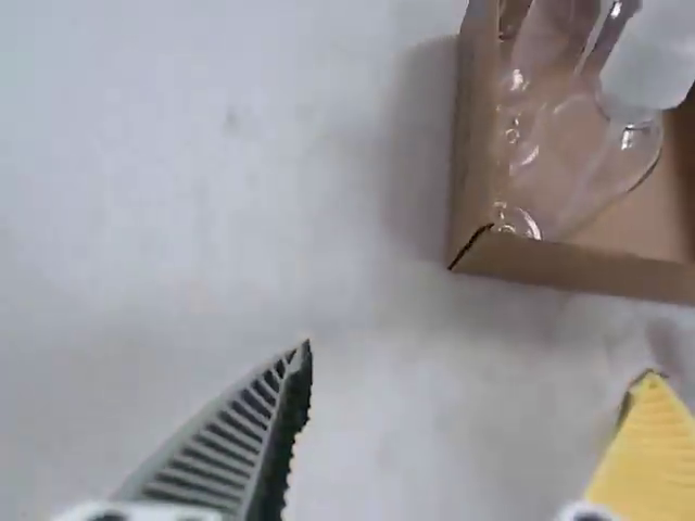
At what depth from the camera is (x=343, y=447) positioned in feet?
0.648

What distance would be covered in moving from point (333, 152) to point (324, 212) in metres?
0.033

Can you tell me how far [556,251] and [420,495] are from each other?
0.364 ft

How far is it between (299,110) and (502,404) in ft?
0.556

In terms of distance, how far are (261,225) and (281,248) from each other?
0.049 feet

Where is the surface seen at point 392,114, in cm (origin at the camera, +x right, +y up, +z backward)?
(2.2, 7.6, -25.2)

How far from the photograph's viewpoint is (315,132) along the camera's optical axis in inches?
9.66

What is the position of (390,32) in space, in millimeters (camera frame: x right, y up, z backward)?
(23, 127, -270)

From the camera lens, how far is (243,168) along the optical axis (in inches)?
9.29

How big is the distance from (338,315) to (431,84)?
0.443 ft

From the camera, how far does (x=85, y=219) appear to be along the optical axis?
0.729 ft

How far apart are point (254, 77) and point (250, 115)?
2.4cm

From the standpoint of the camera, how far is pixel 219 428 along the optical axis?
0.094m

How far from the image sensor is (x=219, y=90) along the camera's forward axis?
0.250 meters

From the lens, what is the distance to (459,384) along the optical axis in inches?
8.21

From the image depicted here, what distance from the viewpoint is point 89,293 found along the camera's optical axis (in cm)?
21.1

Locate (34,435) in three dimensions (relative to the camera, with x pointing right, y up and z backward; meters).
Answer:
(-0.123, -0.068, -0.192)

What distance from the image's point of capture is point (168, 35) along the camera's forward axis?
260 millimetres
